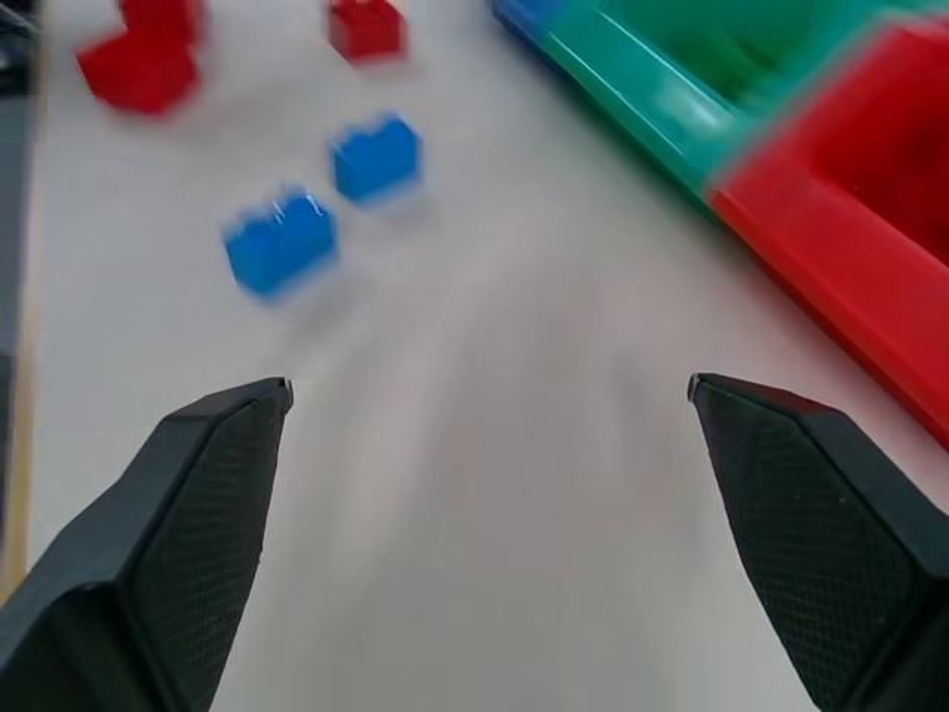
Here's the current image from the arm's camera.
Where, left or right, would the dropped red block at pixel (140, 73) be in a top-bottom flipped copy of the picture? Left
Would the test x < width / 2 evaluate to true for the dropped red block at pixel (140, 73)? Yes
